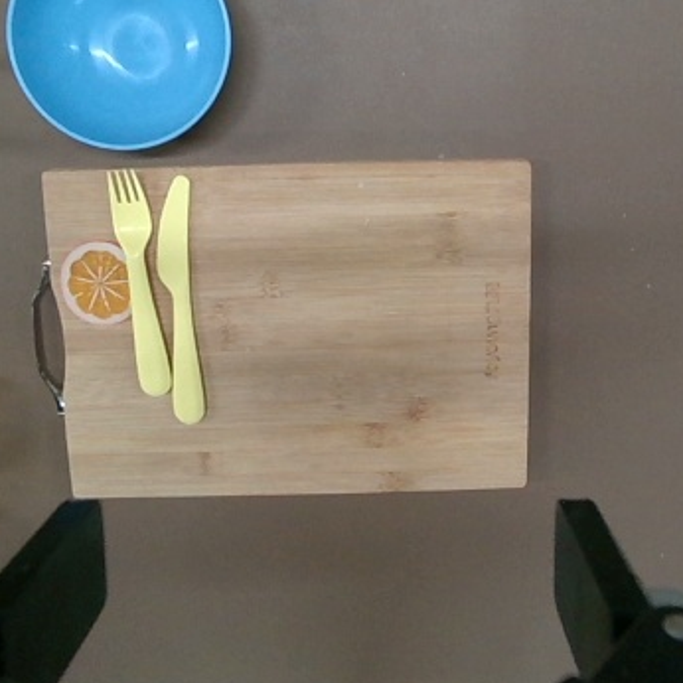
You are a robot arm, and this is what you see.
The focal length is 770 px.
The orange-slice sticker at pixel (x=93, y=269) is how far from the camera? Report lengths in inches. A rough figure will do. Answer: around 21 in
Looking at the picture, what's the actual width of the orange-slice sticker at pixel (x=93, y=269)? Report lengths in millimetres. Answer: around 46 mm
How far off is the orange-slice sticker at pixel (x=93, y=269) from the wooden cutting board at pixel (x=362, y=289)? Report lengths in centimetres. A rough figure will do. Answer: around 18 cm
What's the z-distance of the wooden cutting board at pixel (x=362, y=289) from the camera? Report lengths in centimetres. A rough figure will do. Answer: around 53 cm
